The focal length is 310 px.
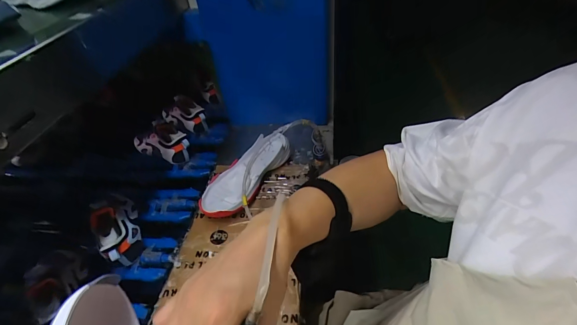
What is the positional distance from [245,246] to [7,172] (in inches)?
33.12

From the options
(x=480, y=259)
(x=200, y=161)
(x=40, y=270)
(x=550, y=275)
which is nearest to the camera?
(x=550, y=275)

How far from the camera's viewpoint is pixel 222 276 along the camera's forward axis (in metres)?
0.240

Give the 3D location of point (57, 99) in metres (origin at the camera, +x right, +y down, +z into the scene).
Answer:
(-0.636, -0.173, 0.843)

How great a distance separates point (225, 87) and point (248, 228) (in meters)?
0.586

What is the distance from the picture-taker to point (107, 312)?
0.262m

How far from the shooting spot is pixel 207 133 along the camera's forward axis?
2.754 ft

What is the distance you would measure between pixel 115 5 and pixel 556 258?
2.694 ft

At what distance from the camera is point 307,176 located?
2.181 feet

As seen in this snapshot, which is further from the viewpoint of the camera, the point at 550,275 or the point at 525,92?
the point at 525,92

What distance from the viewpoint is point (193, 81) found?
0.855 m

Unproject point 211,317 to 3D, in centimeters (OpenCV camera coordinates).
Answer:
(-5.4, 10.8, 21.5)

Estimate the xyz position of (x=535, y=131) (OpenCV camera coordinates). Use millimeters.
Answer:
(180, -23, 224)

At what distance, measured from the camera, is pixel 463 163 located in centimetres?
28.4

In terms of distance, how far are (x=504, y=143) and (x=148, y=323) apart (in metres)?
0.535

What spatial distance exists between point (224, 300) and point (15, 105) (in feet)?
3.057

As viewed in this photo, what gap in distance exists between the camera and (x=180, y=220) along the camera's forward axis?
0.659 metres

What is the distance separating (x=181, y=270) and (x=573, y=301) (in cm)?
51.1

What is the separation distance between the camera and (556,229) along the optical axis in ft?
0.617

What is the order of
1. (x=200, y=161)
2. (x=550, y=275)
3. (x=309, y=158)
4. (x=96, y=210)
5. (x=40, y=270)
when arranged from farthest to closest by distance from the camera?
(x=200, y=161), (x=309, y=158), (x=96, y=210), (x=40, y=270), (x=550, y=275)

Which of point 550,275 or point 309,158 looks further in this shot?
point 309,158

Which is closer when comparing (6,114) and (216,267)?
(216,267)

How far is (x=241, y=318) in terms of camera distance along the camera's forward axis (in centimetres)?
22.1
